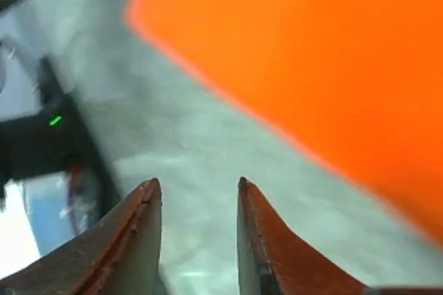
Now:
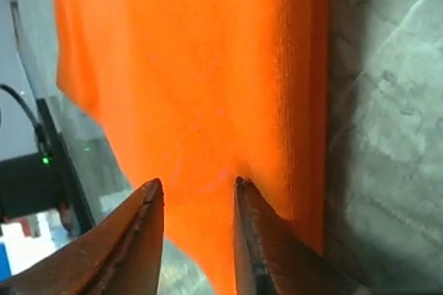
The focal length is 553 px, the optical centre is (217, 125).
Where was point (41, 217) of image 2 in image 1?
[49, 179]
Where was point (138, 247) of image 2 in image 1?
on the gripper
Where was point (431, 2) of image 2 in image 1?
out of view
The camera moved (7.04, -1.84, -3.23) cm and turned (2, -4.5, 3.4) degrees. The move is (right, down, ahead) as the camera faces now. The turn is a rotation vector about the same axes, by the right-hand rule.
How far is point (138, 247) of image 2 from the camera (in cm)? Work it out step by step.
In image 1: it moves with the camera, so can't triangulate
Estimated depth: about 10.7 cm
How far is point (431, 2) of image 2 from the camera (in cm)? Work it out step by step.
In image 1: out of view, so can't triangulate
Estimated depth: about 8.0 cm
